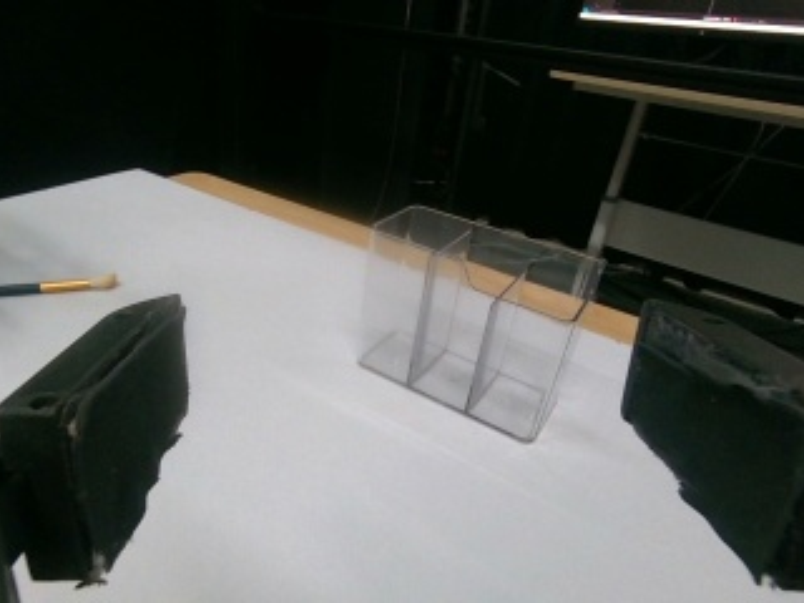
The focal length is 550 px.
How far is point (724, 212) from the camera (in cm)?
165.7
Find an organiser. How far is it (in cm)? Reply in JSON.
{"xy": [478, 292], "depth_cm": 30.4}
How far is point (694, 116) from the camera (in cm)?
159.4
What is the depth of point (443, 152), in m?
1.884
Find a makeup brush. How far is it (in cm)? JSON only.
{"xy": [106, 282], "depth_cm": 43.4}
